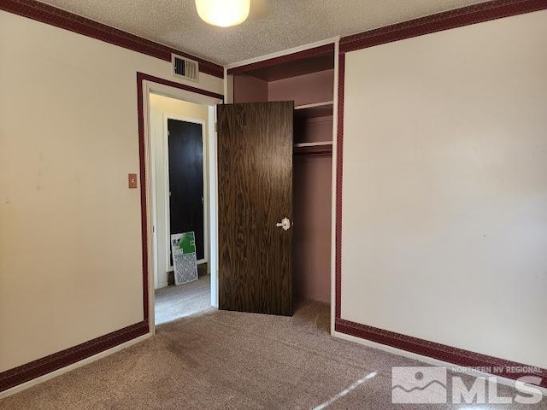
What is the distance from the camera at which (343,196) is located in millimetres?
2887

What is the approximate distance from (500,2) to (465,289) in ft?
6.19

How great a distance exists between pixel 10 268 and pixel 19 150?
0.74 m

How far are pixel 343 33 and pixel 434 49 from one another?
720 mm

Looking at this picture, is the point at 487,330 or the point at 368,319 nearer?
the point at 487,330

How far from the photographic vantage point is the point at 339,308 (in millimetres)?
2969

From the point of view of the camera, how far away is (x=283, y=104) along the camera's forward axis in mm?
3260

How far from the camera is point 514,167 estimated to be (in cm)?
221

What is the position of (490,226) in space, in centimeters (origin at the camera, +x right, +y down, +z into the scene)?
(144, 15, 230)

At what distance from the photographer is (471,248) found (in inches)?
93.3

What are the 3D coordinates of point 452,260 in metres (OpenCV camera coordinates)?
(1.27, 0.40, 2.44)

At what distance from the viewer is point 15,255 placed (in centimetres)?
218

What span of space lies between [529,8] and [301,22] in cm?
144

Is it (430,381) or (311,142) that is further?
(311,142)

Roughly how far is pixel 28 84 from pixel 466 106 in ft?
9.44

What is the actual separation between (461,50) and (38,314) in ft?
11.0

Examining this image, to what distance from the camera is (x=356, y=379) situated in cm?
232

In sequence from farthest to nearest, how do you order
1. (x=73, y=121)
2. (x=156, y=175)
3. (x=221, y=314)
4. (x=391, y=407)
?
(x=156, y=175) > (x=221, y=314) > (x=73, y=121) > (x=391, y=407)

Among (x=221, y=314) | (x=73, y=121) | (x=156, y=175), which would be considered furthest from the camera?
(x=156, y=175)

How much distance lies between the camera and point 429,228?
8.27 feet

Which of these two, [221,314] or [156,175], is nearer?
[221,314]

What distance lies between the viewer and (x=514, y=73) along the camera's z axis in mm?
2180

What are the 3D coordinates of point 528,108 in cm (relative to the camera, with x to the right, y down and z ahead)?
(159, -60, 215)
